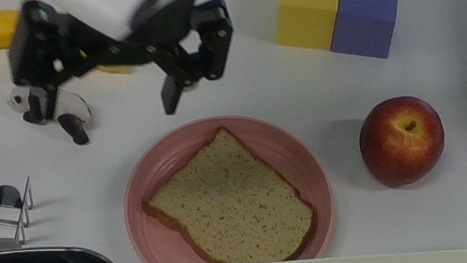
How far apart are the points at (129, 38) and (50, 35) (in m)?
0.060
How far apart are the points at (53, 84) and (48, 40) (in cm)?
4.7
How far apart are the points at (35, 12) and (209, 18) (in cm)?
11.7
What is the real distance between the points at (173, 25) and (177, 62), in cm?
6.5
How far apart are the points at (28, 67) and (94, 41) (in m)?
0.048
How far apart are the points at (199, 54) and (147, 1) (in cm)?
16.7
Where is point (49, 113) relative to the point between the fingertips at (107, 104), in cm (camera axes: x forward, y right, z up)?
-2.8, -3.8, -1.1
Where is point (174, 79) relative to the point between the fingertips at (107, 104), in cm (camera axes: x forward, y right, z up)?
-1.6, 5.2, 1.6
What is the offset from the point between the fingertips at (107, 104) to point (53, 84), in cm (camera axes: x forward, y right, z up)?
-5.7, -2.9, 0.4
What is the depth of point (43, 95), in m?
0.685
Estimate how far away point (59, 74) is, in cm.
65.8
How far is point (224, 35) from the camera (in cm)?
66.6
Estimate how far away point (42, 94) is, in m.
0.683
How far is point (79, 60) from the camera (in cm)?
64.6
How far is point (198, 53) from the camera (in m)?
0.705
